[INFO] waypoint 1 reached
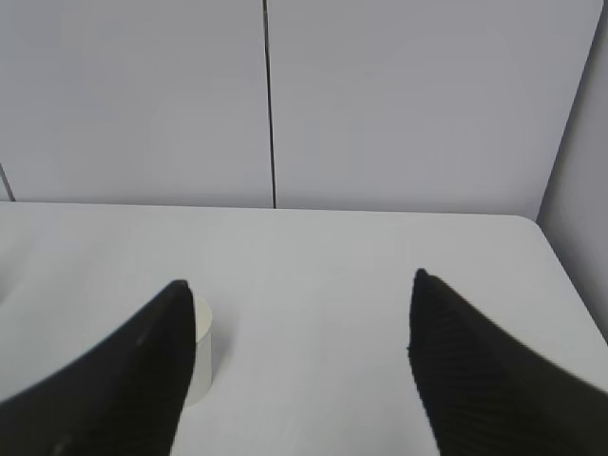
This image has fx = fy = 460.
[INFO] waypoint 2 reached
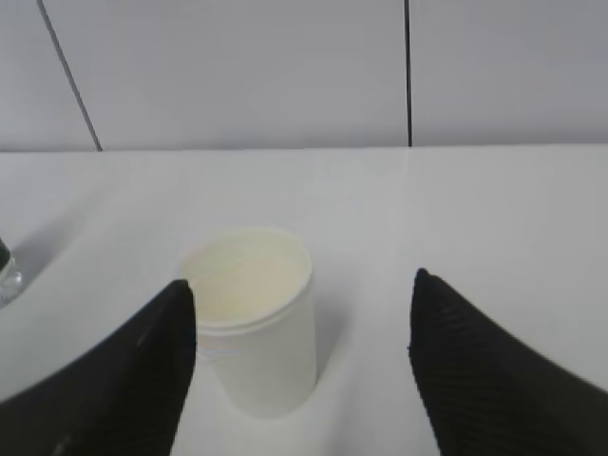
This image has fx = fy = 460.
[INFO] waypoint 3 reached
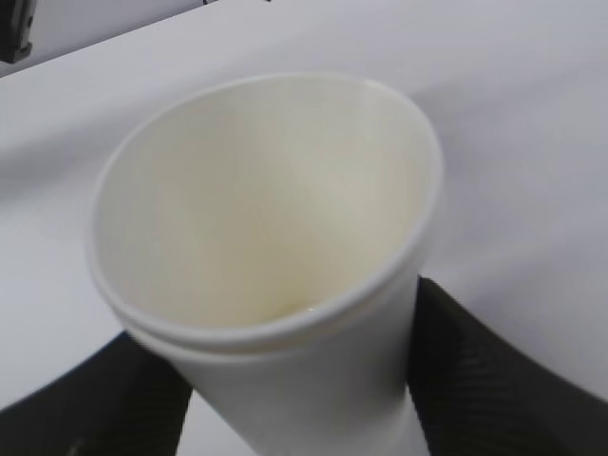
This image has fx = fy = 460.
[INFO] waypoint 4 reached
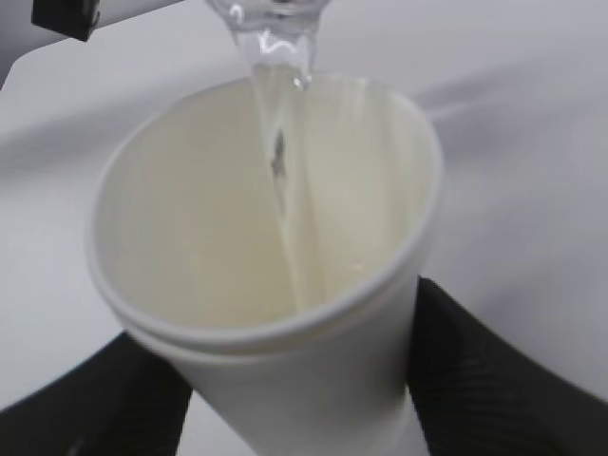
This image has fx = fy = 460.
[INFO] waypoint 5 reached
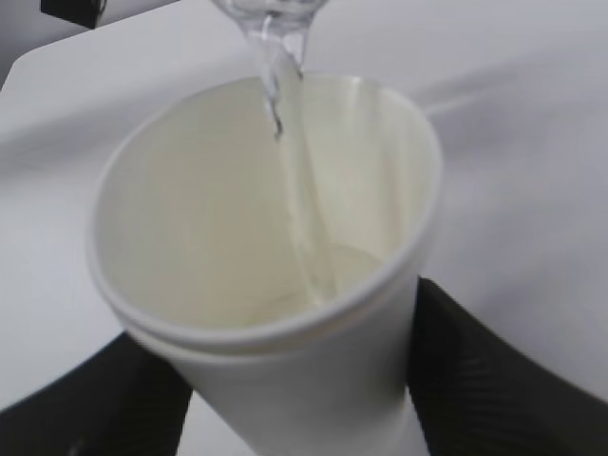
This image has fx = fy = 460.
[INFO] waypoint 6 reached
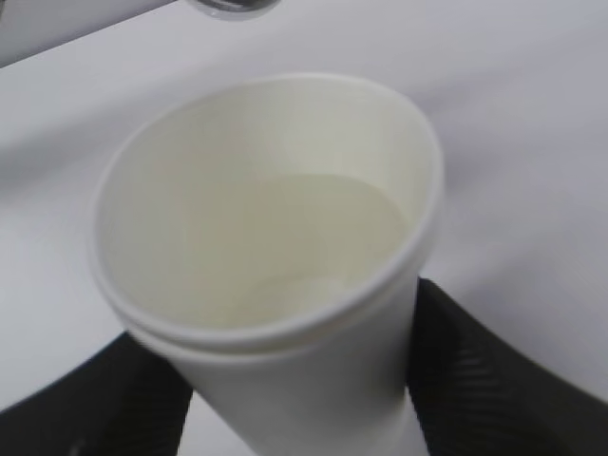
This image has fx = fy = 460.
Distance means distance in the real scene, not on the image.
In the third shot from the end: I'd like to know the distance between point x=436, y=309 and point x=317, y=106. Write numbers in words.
five centimetres
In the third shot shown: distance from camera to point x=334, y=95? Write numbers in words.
ten centimetres
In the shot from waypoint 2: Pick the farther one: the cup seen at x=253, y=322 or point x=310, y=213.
point x=310, y=213
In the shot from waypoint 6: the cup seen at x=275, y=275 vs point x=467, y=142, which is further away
point x=467, y=142
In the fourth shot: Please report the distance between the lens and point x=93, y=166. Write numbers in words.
thirty-seven centimetres
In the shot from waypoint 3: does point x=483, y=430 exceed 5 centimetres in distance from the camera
yes
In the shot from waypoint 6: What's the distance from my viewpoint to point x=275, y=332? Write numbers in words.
seven centimetres
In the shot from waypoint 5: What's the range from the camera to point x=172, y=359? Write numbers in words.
nine centimetres
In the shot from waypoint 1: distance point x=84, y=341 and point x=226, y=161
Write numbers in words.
thirty centimetres
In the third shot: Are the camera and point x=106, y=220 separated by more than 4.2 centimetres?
yes
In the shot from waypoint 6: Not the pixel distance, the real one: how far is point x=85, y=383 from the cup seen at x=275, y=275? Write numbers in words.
eight centimetres
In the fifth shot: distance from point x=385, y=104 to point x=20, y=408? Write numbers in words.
eight centimetres
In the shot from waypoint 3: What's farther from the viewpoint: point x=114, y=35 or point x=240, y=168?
point x=114, y=35
